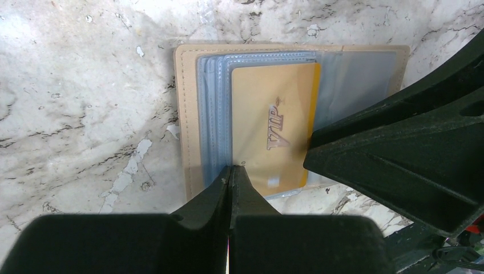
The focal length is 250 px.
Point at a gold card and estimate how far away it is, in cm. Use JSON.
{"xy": [274, 89], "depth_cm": 14.1}
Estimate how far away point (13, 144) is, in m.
0.12
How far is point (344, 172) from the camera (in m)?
0.14
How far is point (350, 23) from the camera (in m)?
0.16
